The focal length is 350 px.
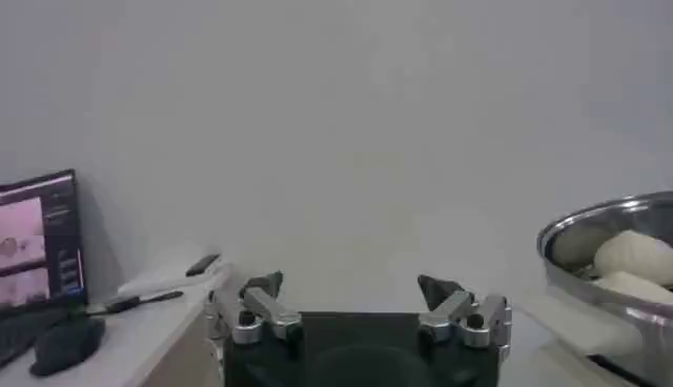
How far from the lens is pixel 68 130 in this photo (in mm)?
640

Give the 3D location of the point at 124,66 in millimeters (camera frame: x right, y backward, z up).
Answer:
(-375, -615, 227)

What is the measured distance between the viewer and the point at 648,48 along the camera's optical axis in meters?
0.528

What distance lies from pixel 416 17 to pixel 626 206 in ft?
1.323

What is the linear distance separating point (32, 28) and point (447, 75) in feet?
2.403

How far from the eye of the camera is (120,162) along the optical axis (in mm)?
644

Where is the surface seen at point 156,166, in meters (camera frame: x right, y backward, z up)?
(-0.331, -0.641, 0.051)

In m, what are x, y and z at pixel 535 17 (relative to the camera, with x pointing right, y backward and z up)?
(0.320, -0.546, 0.280)

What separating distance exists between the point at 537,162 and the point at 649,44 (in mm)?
227

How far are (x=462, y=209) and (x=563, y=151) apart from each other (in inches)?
7.46

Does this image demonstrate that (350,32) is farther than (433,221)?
No

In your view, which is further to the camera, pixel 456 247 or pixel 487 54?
pixel 456 247

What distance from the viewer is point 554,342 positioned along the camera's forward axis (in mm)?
342

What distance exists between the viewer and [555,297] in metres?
0.315

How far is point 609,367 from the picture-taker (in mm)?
281

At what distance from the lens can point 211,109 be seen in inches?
24.31

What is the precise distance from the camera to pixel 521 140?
58.5cm

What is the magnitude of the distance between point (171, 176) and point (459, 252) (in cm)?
54.8

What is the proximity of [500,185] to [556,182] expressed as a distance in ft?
0.308

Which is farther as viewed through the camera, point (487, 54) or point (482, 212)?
point (482, 212)

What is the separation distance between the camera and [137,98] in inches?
24.52
